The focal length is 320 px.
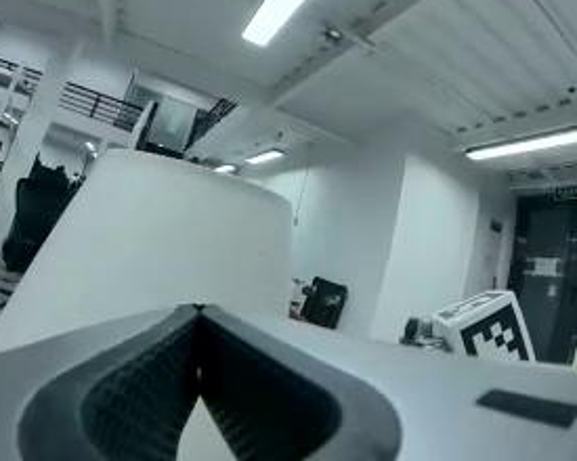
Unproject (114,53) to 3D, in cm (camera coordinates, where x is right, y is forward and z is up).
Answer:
(-180.1, 265.8, 187.9)

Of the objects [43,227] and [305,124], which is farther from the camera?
[305,124]

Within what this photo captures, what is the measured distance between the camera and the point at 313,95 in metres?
3.43

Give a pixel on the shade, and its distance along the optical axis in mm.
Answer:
[160,244], 150 mm

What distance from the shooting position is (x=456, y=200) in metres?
3.74

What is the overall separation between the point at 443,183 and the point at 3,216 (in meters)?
4.65

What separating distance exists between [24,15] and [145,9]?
1.54m

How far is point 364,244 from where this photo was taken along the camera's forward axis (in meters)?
3.58

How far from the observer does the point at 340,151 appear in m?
4.23

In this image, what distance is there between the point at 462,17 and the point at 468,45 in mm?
319

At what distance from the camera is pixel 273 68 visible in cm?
306.1

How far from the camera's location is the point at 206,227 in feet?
0.54

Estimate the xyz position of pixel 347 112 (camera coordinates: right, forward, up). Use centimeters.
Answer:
(74.3, 367.7, 136.9)

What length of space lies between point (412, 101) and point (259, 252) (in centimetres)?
356.3

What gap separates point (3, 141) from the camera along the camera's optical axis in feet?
8.07

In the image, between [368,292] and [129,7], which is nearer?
[129,7]

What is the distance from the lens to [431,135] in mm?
3543

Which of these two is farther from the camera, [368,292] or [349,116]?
[349,116]
